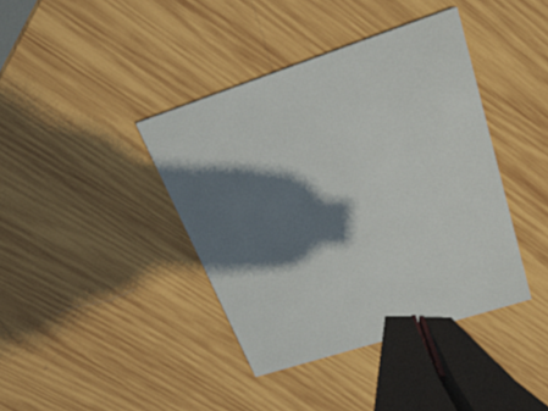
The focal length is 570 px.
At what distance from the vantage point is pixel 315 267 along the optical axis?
0.652 ft

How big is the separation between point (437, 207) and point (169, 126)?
9.1 cm

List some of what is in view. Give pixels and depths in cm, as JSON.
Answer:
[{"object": "tile", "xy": [344, 194], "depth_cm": 18.8}]

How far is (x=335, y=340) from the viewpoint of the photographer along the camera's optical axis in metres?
0.210

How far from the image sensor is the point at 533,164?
0.182 meters

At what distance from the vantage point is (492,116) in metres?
0.177

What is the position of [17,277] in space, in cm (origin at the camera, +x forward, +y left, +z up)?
(21.1, 9.2, -2.6)

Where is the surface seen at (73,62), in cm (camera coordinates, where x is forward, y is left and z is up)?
(17.9, 6.2, 4.5)

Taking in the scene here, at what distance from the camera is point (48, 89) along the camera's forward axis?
183 mm

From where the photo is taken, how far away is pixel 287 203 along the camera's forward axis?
7.48 inches

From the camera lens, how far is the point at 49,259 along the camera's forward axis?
0.207 metres

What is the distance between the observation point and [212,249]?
198mm
